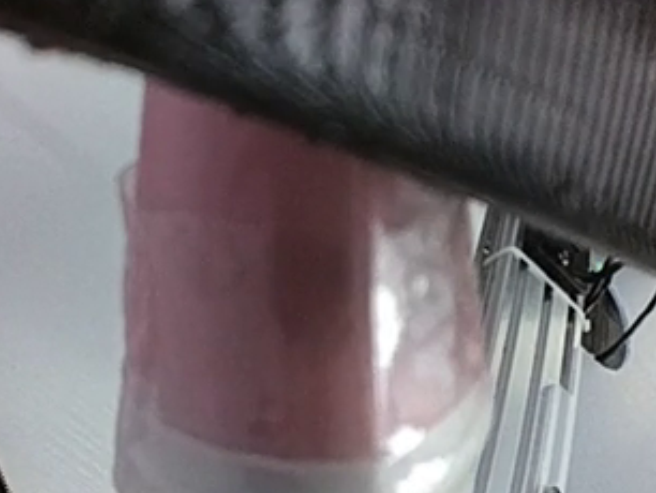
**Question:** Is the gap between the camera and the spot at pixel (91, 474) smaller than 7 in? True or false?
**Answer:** false

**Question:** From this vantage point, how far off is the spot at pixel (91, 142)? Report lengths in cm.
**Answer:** 35.3 cm

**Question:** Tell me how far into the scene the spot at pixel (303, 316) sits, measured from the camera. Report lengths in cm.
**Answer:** 5.2 cm

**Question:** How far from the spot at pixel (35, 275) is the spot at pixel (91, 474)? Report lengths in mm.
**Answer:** 91 mm

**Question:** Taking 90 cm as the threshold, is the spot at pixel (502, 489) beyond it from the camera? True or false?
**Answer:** false

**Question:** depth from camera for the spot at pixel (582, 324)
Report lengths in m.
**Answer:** 0.546 m

